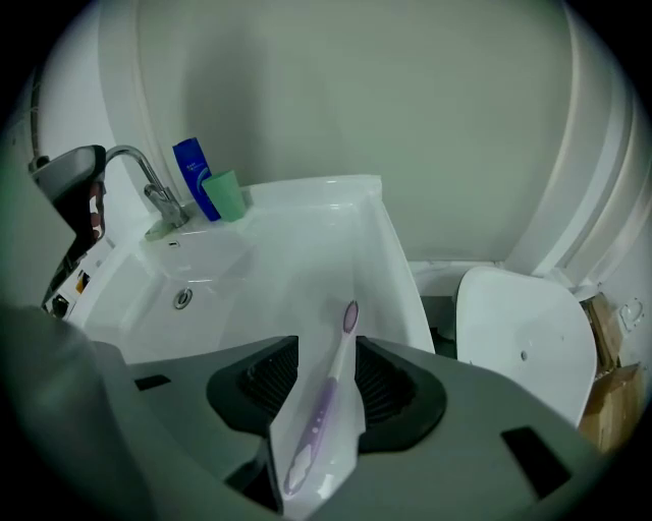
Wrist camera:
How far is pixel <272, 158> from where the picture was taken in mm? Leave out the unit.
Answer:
385
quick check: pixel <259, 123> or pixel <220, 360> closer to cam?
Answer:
pixel <220, 360>
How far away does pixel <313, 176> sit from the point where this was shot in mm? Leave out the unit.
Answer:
418
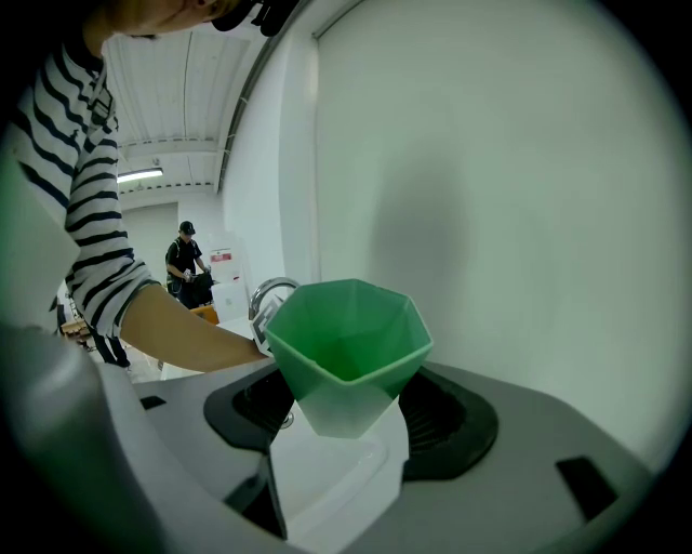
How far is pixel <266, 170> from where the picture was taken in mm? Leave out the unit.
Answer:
637
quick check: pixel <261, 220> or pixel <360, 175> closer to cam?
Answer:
pixel <360, 175>
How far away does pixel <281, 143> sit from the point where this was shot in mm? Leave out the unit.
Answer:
520
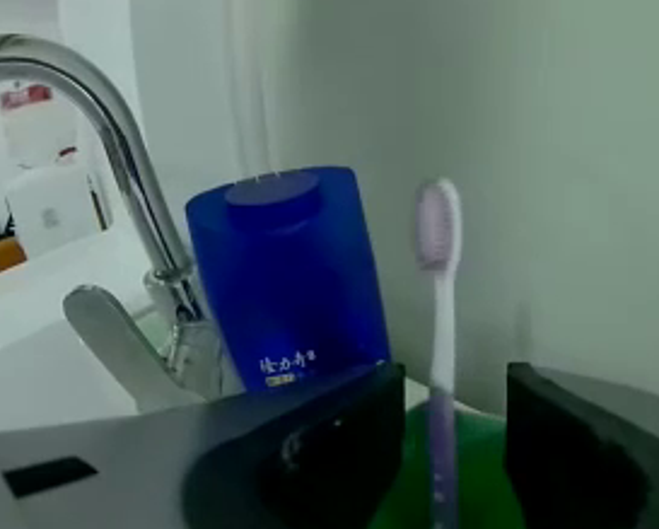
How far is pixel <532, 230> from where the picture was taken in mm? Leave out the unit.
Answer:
254
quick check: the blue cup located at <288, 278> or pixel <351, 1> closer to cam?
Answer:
blue cup located at <288, 278>
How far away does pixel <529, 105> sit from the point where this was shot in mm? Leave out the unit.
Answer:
210
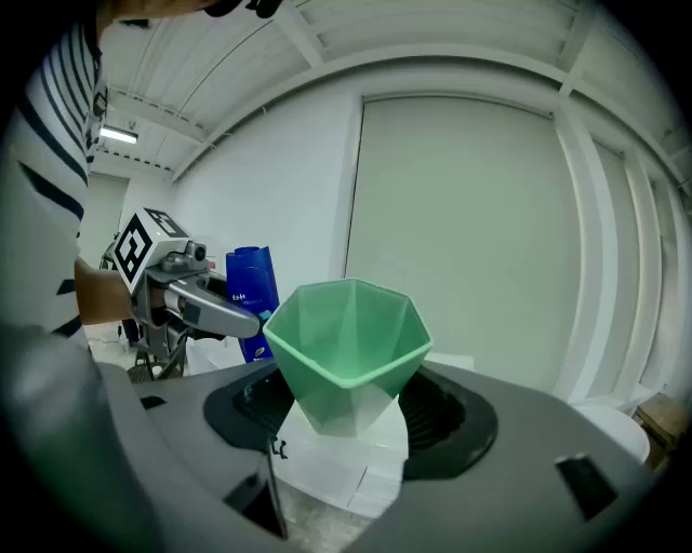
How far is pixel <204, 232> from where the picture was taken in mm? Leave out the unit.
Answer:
1443
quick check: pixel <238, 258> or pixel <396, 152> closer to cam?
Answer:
pixel <238, 258>
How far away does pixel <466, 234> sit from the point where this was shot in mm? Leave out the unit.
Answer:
724
